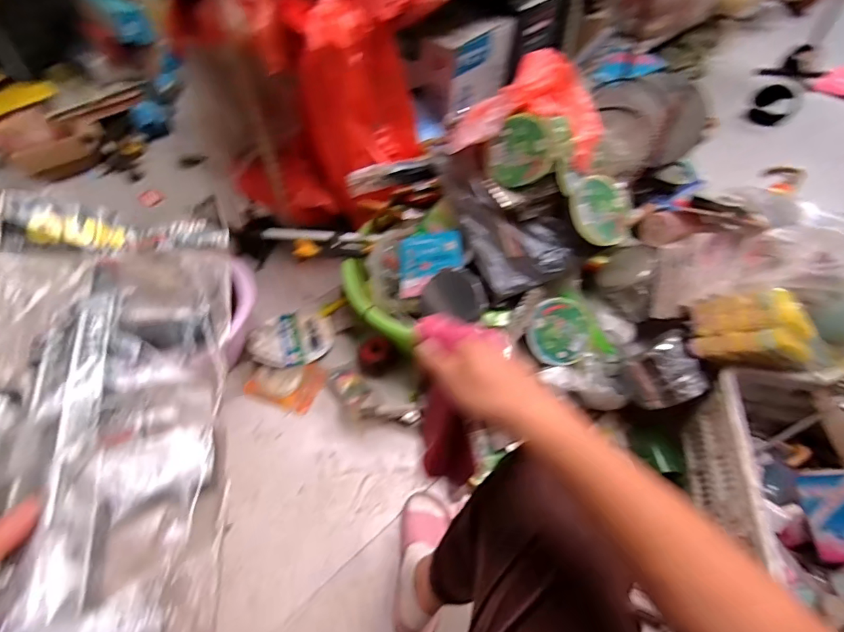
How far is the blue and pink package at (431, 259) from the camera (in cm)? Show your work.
Edge pixels: (418, 231), (418, 296)
Physical size ≈ 14.6 cm
Size in pixels = 296 − 231 = 65 px
Focal length ≈ 460 px
Depth = focal length × physical size / size in pixels = 460 × 14.6 / 65 = 103.3 cm
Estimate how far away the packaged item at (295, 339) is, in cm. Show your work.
Edge pixels: (246, 344), (333, 332)
Physical size ≈ 22.5 cm
Size in pixels = √((333 − 246)² + (344 − 332)²) = 88 px
Depth = focal length × physical size / size in pixels = 460 × 22.5 / 88 = 117.6 cm
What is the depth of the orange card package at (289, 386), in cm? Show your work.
Edge pixels: (243, 387), (323, 387)
Physical size ≈ 19.4 cm
Size in pixels = 323 − 243 = 80 px
Depth = focal length × physical size / size in pixels = 460 × 19.4 / 80 = 111.5 cm
